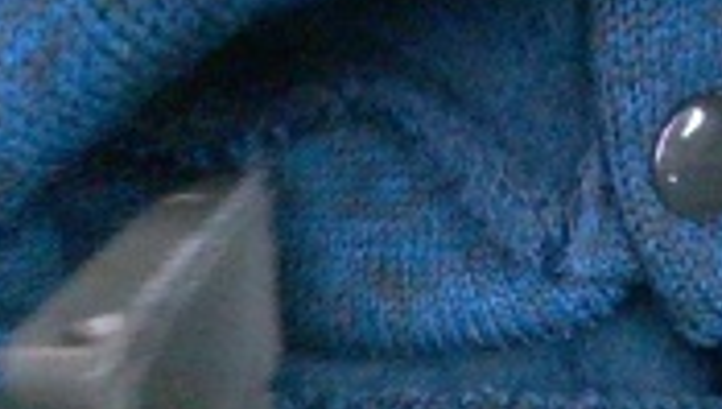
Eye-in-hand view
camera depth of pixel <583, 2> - 9 cm
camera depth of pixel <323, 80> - 9 cm
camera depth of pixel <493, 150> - 9 cm
